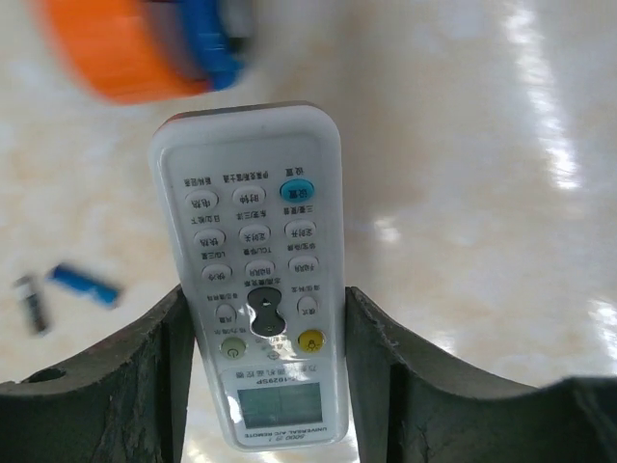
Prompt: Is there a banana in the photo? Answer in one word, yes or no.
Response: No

Prompt: At what distance from the camera does the spot at pixel (215, 124) appear? Answer in mm. Use a full sentence.
Response: The distance from the camera to the spot at pixel (215, 124) is 101 millimeters.

Prompt: For this image, determine the depth of the white remote control at pixel (260, 270). Answer in mm. Use a full sentence.
Response: From the lens, the white remote control at pixel (260, 270) is about 119 millimeters away.

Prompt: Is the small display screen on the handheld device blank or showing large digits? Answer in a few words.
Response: It is blank

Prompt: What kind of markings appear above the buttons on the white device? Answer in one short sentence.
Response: Small dark printed characters appear above the buttons.

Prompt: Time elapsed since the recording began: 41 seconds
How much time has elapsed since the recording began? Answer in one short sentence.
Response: 41 seconds have elapsed since the recording began.

